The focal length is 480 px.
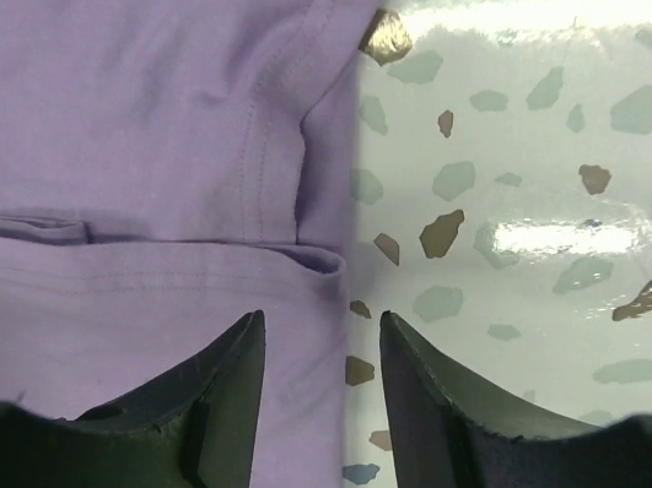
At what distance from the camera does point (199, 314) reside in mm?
189

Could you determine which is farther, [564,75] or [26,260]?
[26,260]

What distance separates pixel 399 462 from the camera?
107 mm

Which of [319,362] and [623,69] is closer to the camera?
[623,69]

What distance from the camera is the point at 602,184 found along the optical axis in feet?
0.52

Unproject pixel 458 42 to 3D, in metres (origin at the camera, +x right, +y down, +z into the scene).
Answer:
(0.042, -0.063, 0.154)

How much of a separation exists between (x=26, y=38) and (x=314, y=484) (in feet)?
0.70

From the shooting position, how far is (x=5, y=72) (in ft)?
0.59

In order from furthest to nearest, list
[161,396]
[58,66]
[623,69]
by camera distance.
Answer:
[58,66]
[623,69]
[161,396]

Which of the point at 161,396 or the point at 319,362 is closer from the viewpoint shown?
the point at 161,396

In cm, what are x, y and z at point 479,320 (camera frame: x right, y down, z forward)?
(5.8, 2.9, 18.3)

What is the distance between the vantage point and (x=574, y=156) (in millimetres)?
158

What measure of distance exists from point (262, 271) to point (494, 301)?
87 millimetres

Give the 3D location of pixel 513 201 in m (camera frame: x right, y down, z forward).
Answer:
(0.064, -0.014, 0.166)

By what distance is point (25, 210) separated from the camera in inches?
7.77

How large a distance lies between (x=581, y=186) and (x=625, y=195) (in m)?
0.01

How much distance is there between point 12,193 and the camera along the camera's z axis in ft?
0.64

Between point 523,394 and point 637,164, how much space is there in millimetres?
94

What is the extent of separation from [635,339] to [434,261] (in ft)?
0.26

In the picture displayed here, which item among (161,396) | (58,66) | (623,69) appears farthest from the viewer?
(58,66)

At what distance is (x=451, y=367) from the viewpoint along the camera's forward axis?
97 mm

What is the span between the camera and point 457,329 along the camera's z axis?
0.609 feet

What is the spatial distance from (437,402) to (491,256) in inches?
4.20
